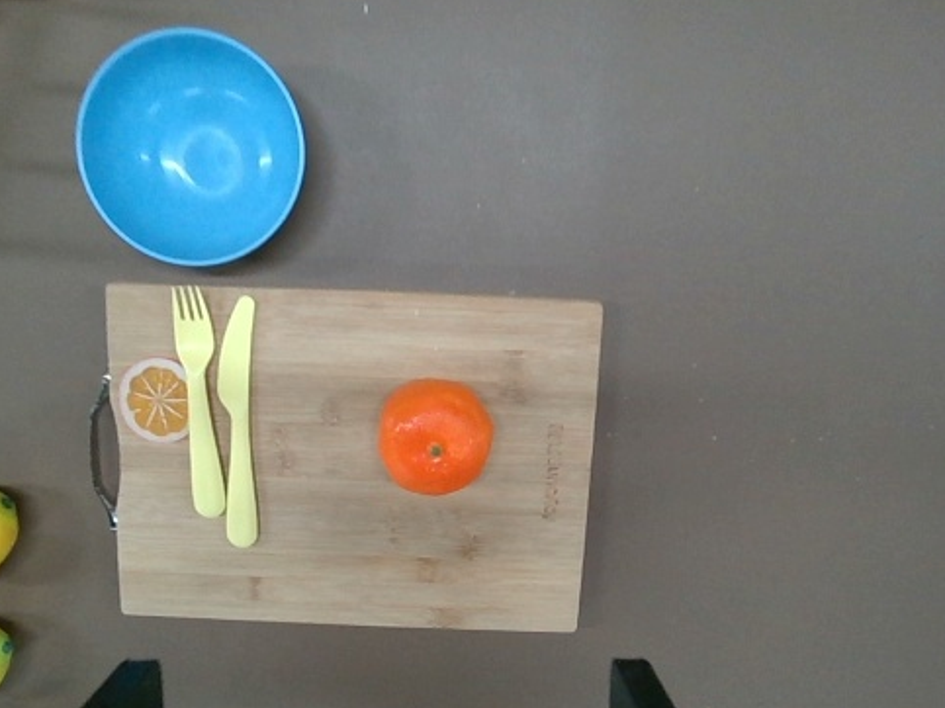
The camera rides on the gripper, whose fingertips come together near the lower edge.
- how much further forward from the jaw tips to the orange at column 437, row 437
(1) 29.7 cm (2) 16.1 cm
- 1
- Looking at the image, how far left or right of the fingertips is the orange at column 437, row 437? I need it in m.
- Right: 0.010 m.
